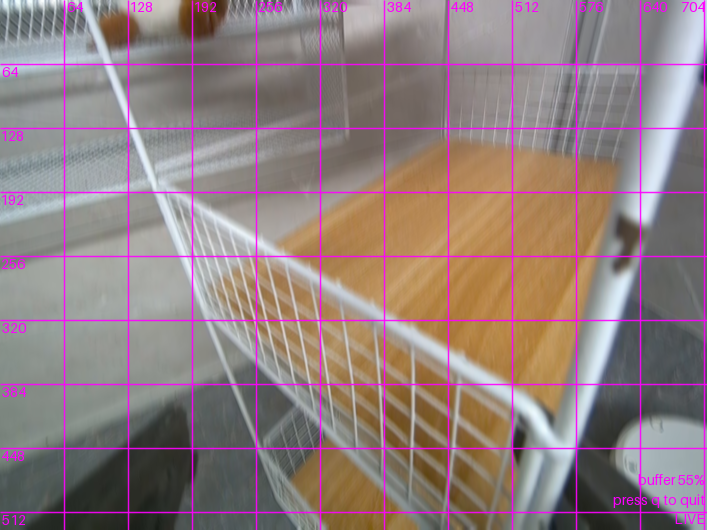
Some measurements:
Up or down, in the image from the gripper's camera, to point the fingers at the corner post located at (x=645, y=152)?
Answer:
up
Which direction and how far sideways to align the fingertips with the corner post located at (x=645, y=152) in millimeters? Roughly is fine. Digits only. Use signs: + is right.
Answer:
37
